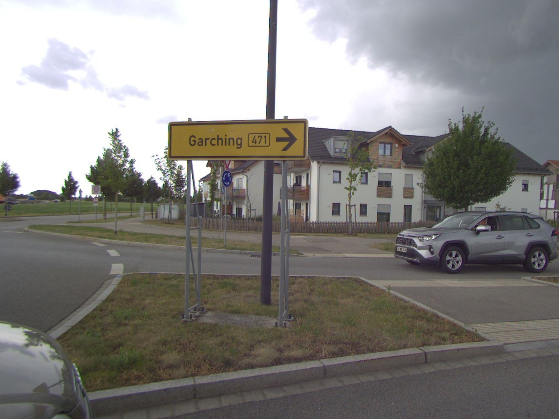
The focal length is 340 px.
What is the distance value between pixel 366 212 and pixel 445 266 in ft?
78.5

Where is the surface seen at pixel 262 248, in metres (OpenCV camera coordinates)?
(-0.58, 1.30, 11.87)

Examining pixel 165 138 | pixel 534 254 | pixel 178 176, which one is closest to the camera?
pixel 165 138

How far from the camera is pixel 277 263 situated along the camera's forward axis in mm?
9319

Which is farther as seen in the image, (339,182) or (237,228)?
(339,182)

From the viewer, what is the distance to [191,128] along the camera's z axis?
4.19 metres

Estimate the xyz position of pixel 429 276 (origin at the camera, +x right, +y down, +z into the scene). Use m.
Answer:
(3.46, 1.47, 7.90)

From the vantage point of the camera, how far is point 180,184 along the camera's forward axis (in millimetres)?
41713

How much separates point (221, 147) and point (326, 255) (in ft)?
25.8

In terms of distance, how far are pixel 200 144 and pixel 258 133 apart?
717 millimetres

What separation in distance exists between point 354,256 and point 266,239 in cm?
661

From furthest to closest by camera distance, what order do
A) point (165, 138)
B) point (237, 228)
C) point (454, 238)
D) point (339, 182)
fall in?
point (339, 182)
point (237, 228)
point (454, 238)
point (165, 138)

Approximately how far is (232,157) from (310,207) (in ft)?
95.0

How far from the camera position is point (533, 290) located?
6639mm

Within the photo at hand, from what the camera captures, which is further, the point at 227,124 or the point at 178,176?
the point at 178,176

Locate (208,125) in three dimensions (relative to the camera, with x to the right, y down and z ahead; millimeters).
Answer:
(-860, -972, 4148)

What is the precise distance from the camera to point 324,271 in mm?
8221

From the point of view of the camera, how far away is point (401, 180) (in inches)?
1313

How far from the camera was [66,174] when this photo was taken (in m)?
51.3

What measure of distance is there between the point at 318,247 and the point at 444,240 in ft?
18.5

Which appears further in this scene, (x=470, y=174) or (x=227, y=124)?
(x=470, y=174)

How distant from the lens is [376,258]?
1124cm

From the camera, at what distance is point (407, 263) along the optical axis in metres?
10.2
